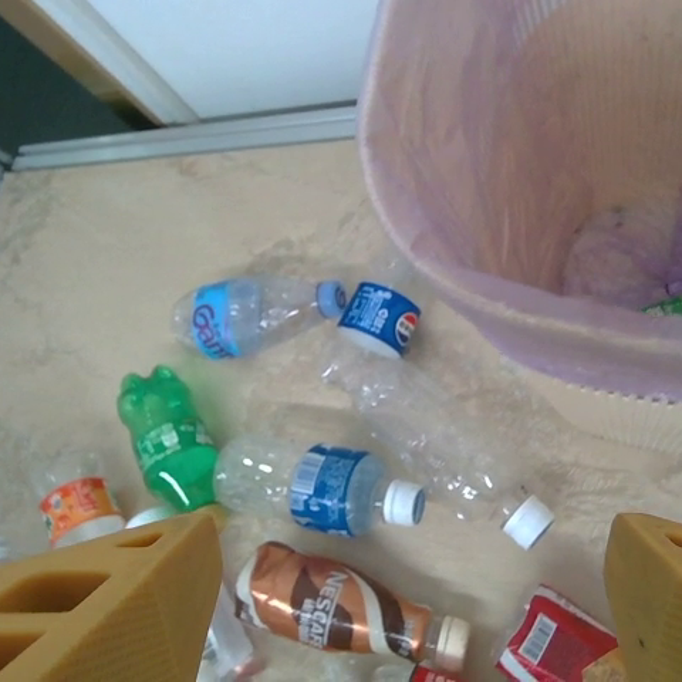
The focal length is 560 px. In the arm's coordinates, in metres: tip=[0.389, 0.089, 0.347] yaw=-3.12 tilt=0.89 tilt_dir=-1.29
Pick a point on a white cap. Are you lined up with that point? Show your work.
White cap: pixel (533, 517)
Spot straight below the gripper: (559, 558)
Gap right in the picture: about -0.012 m
Gap up in the picture: about 0.023 m
Picture right, in the arm's axes = (cos(yaw), sin(yaw)) = (cos(-3.12), sin(-3.12)) = (-1.000, -0.022)
Picture up, in the arm's axes = (-sin(yaw), cos(yaw)) = (0.022, -1.000)
Move = gap right * picture right + gap up * picture up = -0.012 * (-1.000, -0.022) + 0.023 * (0.022, -1.000) = (0.013, -0.023) m
Goal = tip + move = (0.389, 0.089) + (0.013, -0.023) = (0.402, 0.066) m
Length of the move = sqrt(0.013^2 + (-0.023)^2) = 0.026 m
Lined up (within 0.02 m)? 0.026 >= 0.02, so no
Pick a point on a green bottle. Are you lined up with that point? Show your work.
Green bottle: pixel (176, 453)
Spot straight below the gripper: (559, 558)
Gap right in the picture: about -0.293 m
Gap up in the picture: about 0.076 m
Picture right, in the arm's axes = (cos(yaw), sin(yaw)) = (cos(-3.12), sin(-3.12)) = (-1.000, -0.022)
Picture up, in the arm's axes = (-sin(yaw), cos(yaw)) = (0.022, -1.000)
Move = gap right * picture right + gap up * picture up = -0.293 * (-1.000, -0.022) + 0.076 * (0.022, -1.000) = (0.295, -0.070) m
Goal = tip + move = (0.389, 0.089) + (0.295, -0.070) = (0.684, 0.019) m
Length of the move = sqrt(0.295^2 + (-0.070)^2) = 0.303 m
Lined up (within 0.02 m)? 0.303 >= 0.02, so no
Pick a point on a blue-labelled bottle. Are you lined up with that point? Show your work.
Blue-labelled bottle: pixel (337, 490)
Spot straight below the gripper: (559, 558)
Gap right in the picture: about -0.143 m
Gap up in the picture: about 0.042 m
Picture right, in the arm's axes = (cos(yaw), sin(yaw)) = (cos(-3.12), sin(-3.12)) = (-1.000, -0.022)
Picture up, in the arm's axes = (-sin(yaw), cos(yaw)) = (0.022, -1.000)
Move = gap right * picture right + gap up * picture up = -0.143 * (-1.000, -0.022) + 0.042 * (0.022, -1.000) = (0.144, -0.039) m
Goal = tip + move = (0.389, 0.089) + (0.144, -0.039) = (0.533, 0.050) m
Length of the move = sqrt(0.144^2 + (-0.039)^2) = 0.149 m
Lined up (within 0.02 m)? 0.149 >= 0.02, so no
